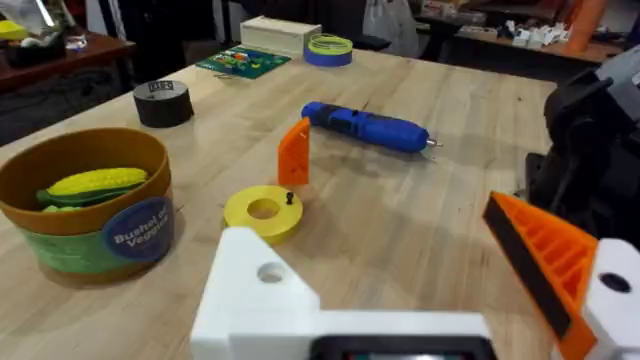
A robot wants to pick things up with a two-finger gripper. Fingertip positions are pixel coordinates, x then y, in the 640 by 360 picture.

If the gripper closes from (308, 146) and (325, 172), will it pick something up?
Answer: No

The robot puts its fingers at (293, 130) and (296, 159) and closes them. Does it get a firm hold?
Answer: Yes

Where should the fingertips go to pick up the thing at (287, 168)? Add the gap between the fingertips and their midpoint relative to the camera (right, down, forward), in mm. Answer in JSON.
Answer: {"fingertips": [[274, 147], [316, 142]], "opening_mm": 54, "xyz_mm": [-27, -48, 453]}

